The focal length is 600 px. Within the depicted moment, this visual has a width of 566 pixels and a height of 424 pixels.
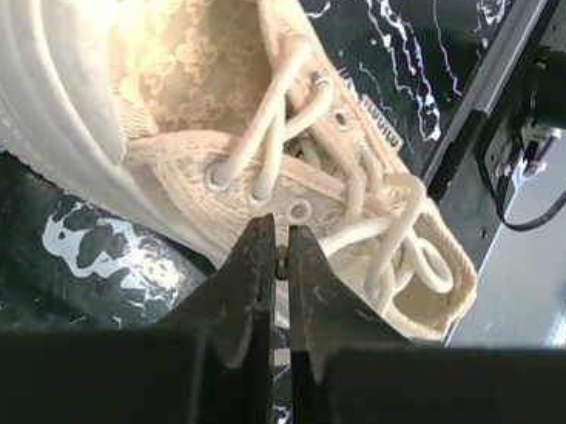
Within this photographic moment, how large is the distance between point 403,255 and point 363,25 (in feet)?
0.46

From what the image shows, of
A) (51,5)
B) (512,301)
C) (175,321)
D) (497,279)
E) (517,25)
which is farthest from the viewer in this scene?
(512,301)

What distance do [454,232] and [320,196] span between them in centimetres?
28.6

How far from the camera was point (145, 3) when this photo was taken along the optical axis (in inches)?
5.88

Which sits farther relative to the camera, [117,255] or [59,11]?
[117,255]

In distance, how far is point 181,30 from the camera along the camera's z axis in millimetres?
174

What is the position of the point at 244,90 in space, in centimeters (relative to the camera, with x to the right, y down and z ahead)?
(-1.3, -4.0, 19.6)

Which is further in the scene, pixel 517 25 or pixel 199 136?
pixel 517 25

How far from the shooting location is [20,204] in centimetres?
18.9

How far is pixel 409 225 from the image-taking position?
0.673 ft

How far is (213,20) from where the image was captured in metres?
0.18

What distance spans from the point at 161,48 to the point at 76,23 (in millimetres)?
39

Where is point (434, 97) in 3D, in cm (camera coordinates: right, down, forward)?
(9.8, -7.4, 38.2)

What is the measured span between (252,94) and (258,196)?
0.04m

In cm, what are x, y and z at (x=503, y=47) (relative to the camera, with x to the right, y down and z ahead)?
(17.2, -12.8, 45.4)

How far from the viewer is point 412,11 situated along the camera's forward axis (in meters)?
0.33

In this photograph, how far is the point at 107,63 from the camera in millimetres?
140

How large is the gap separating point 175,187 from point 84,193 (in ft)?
0.10

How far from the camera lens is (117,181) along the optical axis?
16.3 centimetres

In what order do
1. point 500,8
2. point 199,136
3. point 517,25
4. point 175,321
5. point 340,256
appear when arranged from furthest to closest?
1. point 517,25
2. point 500,8
3. point 340,256
4. point 199,136
5. point 175,321

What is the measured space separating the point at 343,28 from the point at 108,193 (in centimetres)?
16.5

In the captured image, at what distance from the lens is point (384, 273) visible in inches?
8.09

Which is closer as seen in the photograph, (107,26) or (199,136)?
(107,26)
